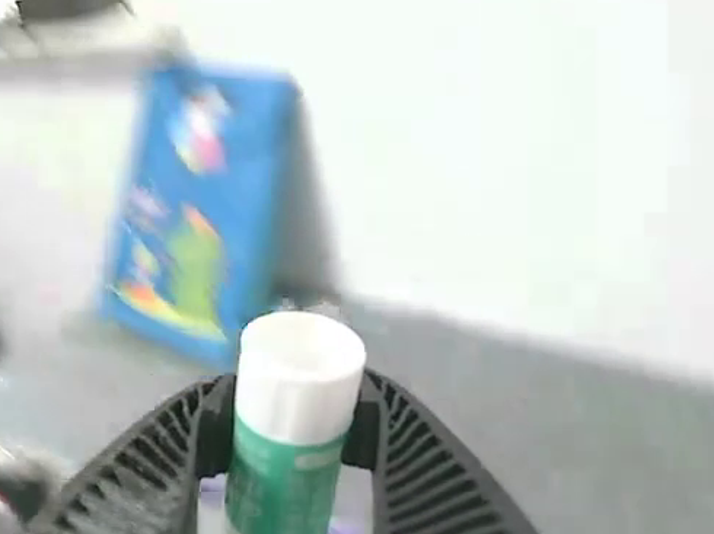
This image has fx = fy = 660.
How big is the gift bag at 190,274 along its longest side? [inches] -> Approx. 10.5 inches
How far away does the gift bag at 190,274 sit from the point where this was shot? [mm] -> Approx. 630 millimeters
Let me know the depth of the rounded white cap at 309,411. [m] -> Approx. 0.101 meters
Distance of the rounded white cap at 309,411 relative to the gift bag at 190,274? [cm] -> Approx. 54.5 centimeters
